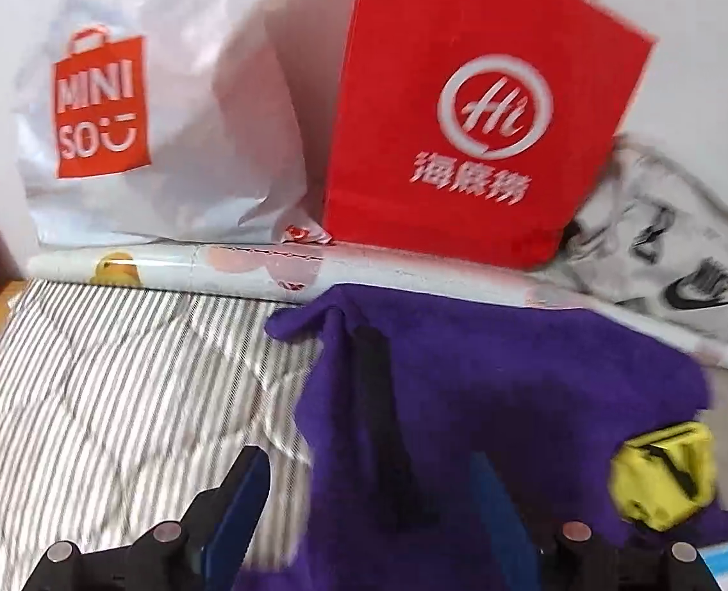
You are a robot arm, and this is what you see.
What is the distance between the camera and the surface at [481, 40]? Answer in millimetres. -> 223 mm from the camera.
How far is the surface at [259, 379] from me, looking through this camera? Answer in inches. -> Its depth is about 10 in.
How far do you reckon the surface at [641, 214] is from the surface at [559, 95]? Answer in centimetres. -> That's roughly 17 cm.
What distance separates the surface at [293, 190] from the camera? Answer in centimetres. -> About 32 cm from the camera.
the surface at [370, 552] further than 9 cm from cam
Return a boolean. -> True
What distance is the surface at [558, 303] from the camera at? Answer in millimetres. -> Depth: 302 mm.
